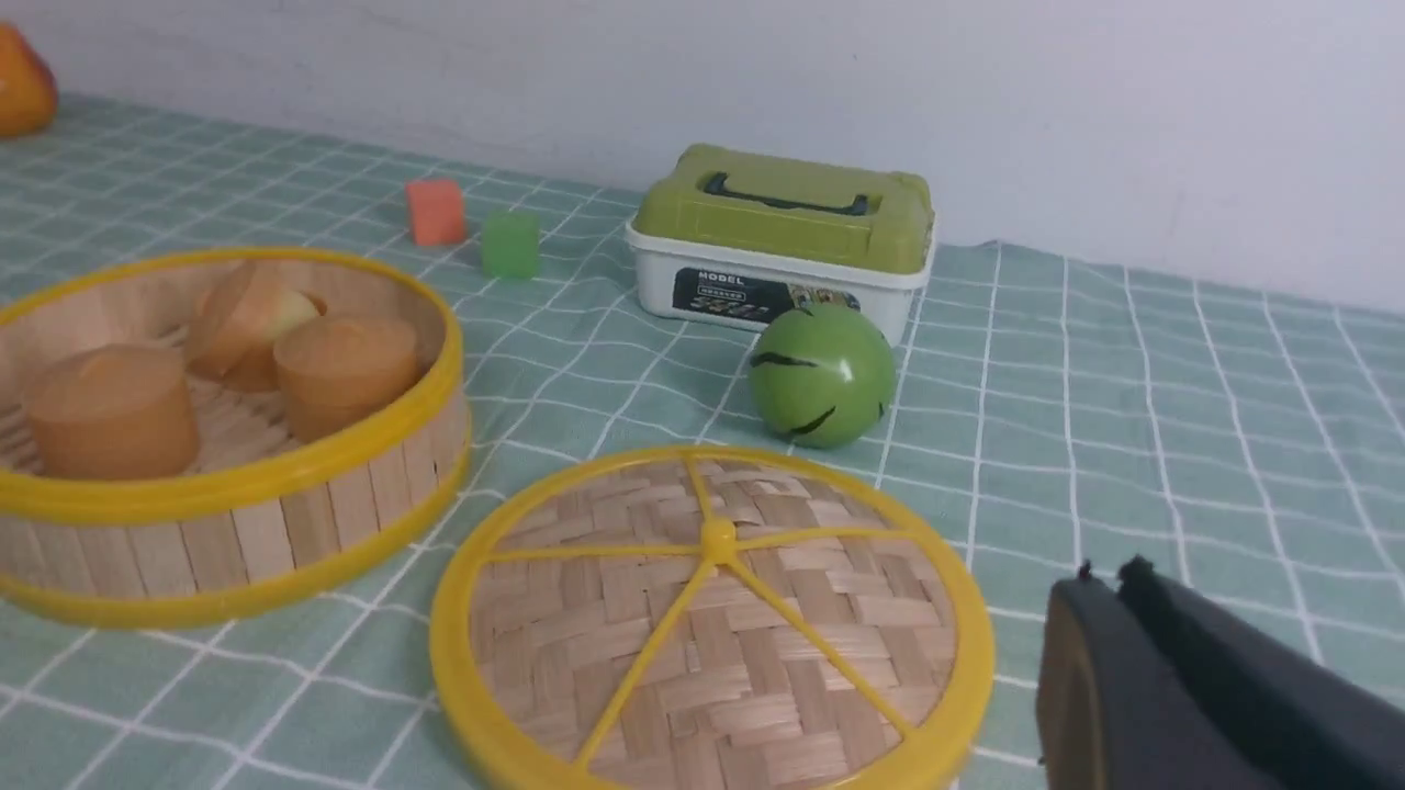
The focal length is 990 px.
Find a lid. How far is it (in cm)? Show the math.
Position in the image: (749, 201)
Edge pixels: (654, 184), (931, 229)
Size in pixels = sqrt((931 - 654)^2 + (229 - 184)^2) = 281 px
Actual size: about 17.8 cm
Depth = focal length * actual size / size in pixels = 990 * 17.8 / 281 = 62.7 cm
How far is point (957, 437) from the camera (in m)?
0.55
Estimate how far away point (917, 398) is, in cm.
58.2
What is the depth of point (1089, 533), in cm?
47.9
